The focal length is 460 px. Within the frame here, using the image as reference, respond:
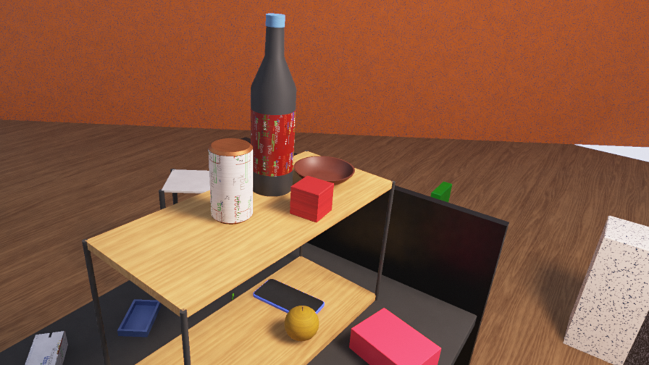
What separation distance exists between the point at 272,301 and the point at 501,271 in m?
1.826

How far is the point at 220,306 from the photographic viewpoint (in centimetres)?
98.4

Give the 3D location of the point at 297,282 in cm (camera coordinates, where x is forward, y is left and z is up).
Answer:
(105.5, 6.2, -22.6)

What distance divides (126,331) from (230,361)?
21.8 centimetres

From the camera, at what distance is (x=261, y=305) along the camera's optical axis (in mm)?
975

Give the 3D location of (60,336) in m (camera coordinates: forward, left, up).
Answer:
(0.835, 0.475, -0.277)

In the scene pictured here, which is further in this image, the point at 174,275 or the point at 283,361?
the point at 283,361

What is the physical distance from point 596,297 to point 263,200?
5.417 feet

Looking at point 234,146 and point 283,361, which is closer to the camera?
point 234,146

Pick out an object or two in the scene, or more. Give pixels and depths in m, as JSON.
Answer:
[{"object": "tray", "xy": [139, 318], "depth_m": 0.933}, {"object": "can", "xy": [231, 180], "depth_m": 0.692}, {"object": "phone", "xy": [286, 297], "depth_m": 0.993}, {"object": "bottle", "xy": [273, 116], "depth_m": 0.758}]

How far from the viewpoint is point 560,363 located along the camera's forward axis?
1901mm

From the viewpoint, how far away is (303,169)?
91.0 centimetres

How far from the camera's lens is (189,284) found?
59.0 centimetres

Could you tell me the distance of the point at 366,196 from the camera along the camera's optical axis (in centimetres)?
84.8

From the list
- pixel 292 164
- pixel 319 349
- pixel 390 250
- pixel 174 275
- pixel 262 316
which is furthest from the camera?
pixel 390 250

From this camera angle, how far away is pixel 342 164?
925 mm

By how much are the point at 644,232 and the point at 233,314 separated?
1.680 metres

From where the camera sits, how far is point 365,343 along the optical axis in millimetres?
862
